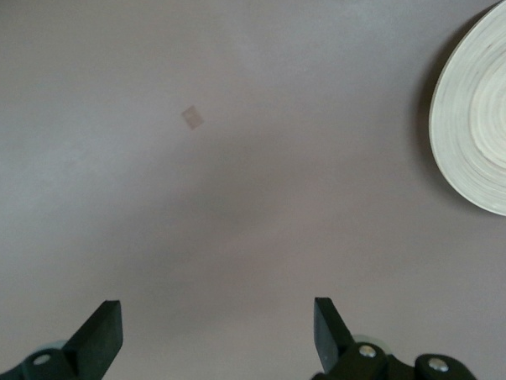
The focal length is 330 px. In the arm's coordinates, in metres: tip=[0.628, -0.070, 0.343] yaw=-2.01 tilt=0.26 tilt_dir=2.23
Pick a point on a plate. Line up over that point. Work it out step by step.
Plate: at (481, 137)
Spot straight below the gripper: (259, 151)
Error right in the picture ≈ 0.299 m
Error up in the picture ≈ 0.026 m
Picture right, in the arm's axes = (cos(yaw), sin(yaw)) = (cos(-2.01), sin(-2.01)) = (-0.425, -0.905)
Picture up, in the arm's axes = (-sin(yaw), cos(yaw)) = (0.905, -0.425)
Move = error right × picture right + error up × picture up = 0.299 × (-0.425, -0.905) + 0.026 × (0.905, -0.425) = (-0.104, -0.282) m
Target = tip + move = (0.628, -0.070) + (-0.104, -0.282) = (0.524, -0.352) m
Length of the move = √((-0.104)² + (-0.282)²) = 0.301 m
Lined up already (within 0.02 m)? 0.301 ≥ 0.02, so no
